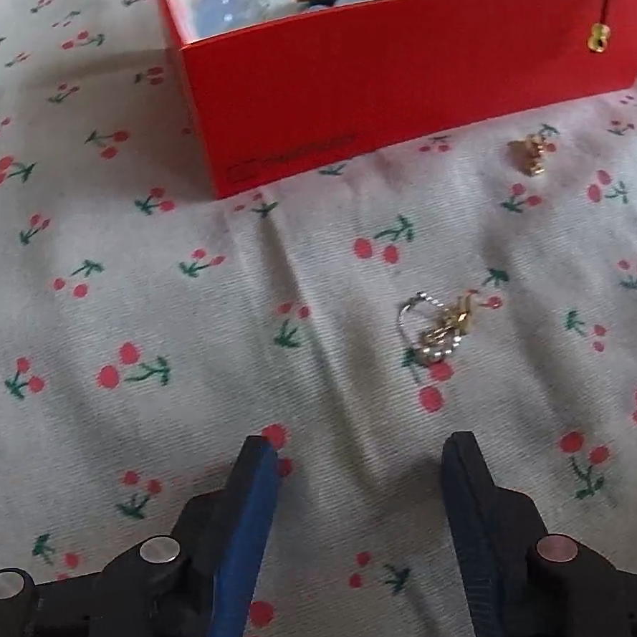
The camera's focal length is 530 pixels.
Give your best guess for how wide the tiny gold charm seen at (434, 343) is. Tell me briefly. Probably around 0.7in.
What's the depth to the bedspread seen at (40, 343)? Tell me briefly. Roughly 4.9in from the viewpoint.
